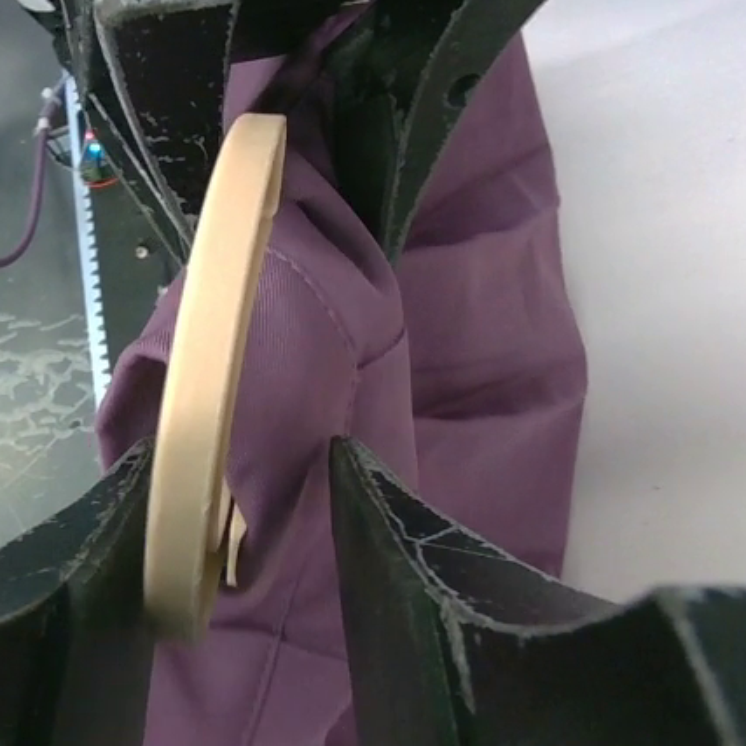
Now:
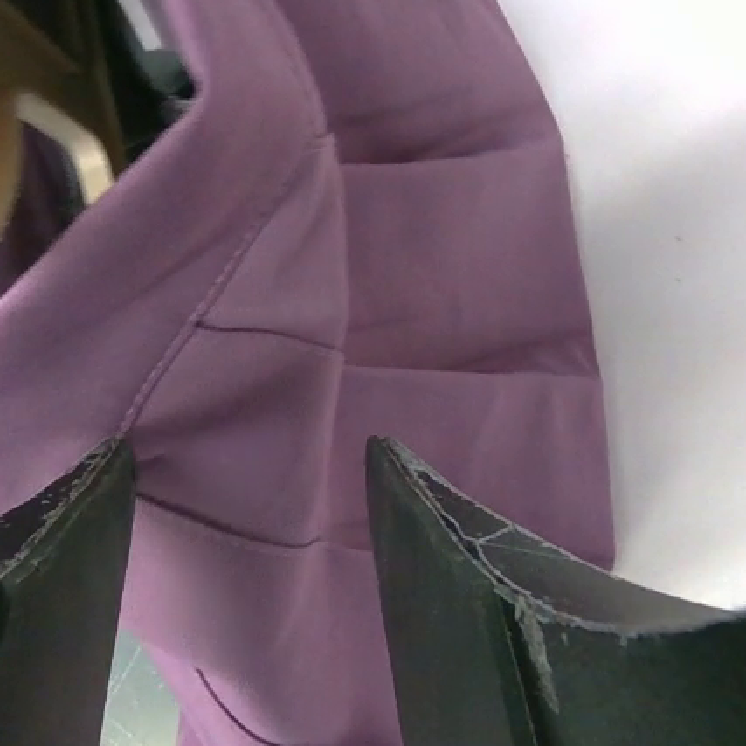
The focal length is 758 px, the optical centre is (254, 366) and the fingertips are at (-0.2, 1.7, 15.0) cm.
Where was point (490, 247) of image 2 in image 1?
[503, 479]
